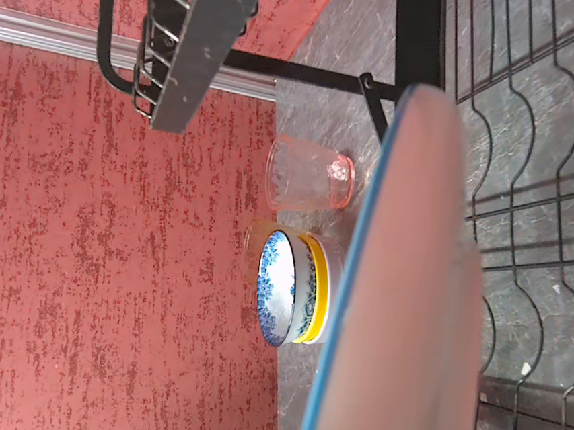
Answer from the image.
The z-distance from the camera to the spot at (27, 354) is 26.8 inches.
From the camera, the spot at (192, 378) is more distant than the spot at (441, 65) by 14.7 inches.
The image puts the spot at (81, 267) at a depth of 28.8 inches.
The spot at (21, 43) is at a depth of 30.6 inches.
The camera sees the spot at (553, 203) at a depth of 10.6 inches.
The distance from the camera to the spot at (148, 274) is 30.0 inches.
The actual distance between the spot at (81, 267) and the spot at (192, 378) is close to 9.4 inches.
